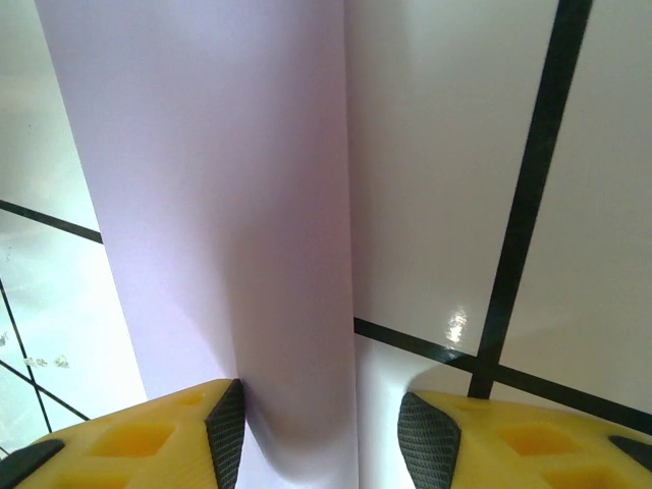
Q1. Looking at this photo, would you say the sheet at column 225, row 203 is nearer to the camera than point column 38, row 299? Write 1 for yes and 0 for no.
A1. 1

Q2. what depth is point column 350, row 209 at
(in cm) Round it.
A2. 7 cm

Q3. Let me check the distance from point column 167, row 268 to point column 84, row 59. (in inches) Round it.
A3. 2 in

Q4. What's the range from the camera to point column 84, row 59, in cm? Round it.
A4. 8 cm

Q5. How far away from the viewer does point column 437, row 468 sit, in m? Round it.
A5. 0.07 m

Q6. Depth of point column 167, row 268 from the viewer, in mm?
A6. 97 mm

